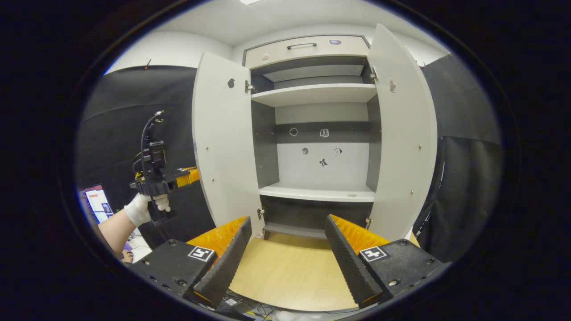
Operator: what depth is the spot at pixel (348, 93) at
[millimetres] Reply in plain English.
Robot: Close to 434 mm.
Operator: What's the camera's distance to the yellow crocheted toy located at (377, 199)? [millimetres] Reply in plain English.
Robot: I can't answer that: there isn't a yellow crocheted toy in the photo.
